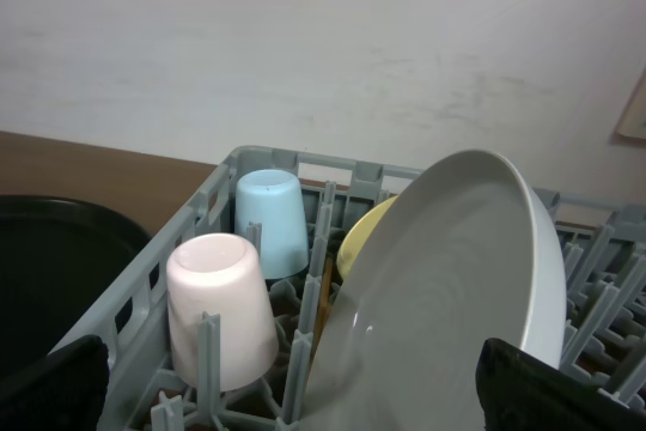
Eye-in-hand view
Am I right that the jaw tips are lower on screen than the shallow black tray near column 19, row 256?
Yes
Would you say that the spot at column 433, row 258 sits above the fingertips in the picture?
Yes
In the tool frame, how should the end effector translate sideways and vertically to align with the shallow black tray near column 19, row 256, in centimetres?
left 27.4, then down 12.8
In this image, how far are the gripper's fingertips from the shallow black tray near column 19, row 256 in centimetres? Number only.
39.8
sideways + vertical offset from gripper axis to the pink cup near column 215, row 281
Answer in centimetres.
left 4.5, then down 5.9
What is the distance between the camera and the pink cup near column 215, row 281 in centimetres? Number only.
22.8
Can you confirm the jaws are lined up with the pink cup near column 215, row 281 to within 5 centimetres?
No
